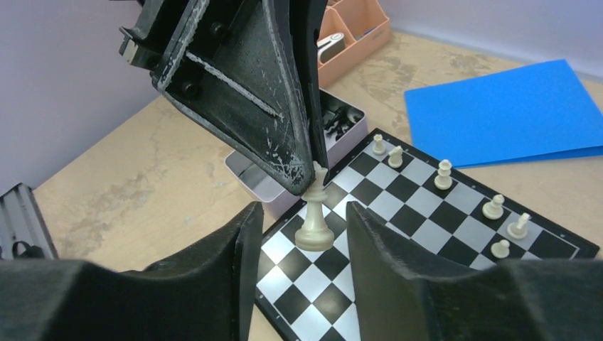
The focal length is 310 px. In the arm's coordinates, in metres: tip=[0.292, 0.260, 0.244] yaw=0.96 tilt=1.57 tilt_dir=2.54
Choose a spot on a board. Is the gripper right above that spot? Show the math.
Board: at (304, 293)
Where the gripper would land: (303, 206)
Gap right in the image ≈ -0.056 m
Gap up in the image ≈ 0.028 m (as if seen from straight overhead; perspective puts the point's pixel below the landing spot)
Image right, in the arm's axes = (cos(yaw), sin(yaw)) = (cos(0.96), sin(0.96)) = (0.574, 0.819)
Image up, in the arm's axes = (-sin(yaw), cos(yaw)) = (-0.819, 0.574)
Move = gap right × image right + gap up × image up = -0.056 × (0.574, 0.819) + 0.028 × (-0.819, 0.574) = (-0.055, -0.030) m
Goal = tip + move = (0.292, 0.260) + (-0.055, -0.030) = (0.237, 0.230) m
Length of the move = √((-0.055)² + (-0.030)²) = 0.063 m
Lined up (within 0.02 m)? 0.063 ≥ 0.02, so no
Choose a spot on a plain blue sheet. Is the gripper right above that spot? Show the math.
Plain blue sheet: at (518, 115)
Where the gripper would land: (303, 206)
Gap right in the image ≈ 0.240 m
Gap up in the image ≈ 0.238 m
Image right, in the arm's axes = (cos(yaw), sin(yaw)) = (cos(0.96), sin(0.96)) = (0.574, 0.819)
Image up, in the arm's axes = (-sin(yaw), cos(yaw)) = (-0.819, 0.574)
Move = gap right × image right + gap up × image up = 0.240 × (0.574, 0.819) + 0.238 × (-0.819, 0.574) = (-0.057, 0.333) m
Goal = tip + move = (0.292, 0.260) + (-0.057, 0.333) = (0.235, 0.593) m
Length of the move = √((-0.057)² + 0.333²) = 0.338 m
Lined up (within 0.02 m)? 0.338 ≥ 0.02, so no
